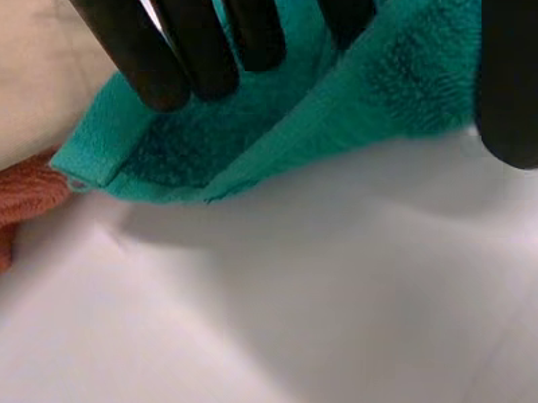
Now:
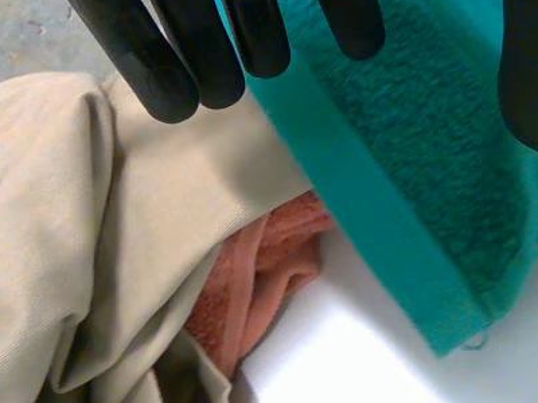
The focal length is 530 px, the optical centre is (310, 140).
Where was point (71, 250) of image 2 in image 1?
out of view
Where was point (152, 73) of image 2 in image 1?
moved
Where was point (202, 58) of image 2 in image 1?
moved
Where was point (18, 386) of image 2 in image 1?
out of view
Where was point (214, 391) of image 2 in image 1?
out of view
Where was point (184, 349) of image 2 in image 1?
out of view
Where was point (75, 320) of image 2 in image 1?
out of view
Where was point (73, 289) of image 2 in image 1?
out of view
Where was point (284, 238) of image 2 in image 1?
out of view
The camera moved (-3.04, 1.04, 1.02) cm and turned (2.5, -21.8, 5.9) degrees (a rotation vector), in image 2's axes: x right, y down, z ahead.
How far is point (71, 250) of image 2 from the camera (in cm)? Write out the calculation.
In image 1: out of view, so can't triangulate
Estimated depth ≈ 16.2 cm
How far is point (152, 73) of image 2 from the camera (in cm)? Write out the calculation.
In image 1: it moved, so can't triangulate
Estimated depth ≈ 11.7 cm
